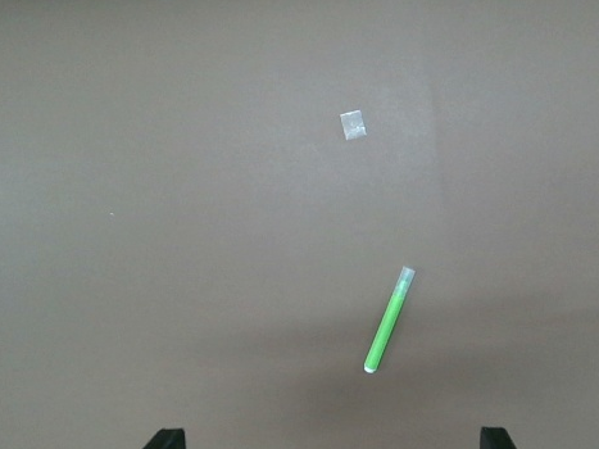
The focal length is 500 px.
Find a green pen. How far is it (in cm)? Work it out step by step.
Location: (391, 314)
Edge pixels: (368, 372), (409, 269)
Apparent size = sqrt((409 - 368)^2 + (372 - 269)^2) = 111 px
Real size ≈ 13.2 cm
Depth = focal length * real size / apparent size = 500 * 13.2 / 111 = 59.5 cm
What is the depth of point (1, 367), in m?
0.607
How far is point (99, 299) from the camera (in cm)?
59.5
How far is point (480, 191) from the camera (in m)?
0.571
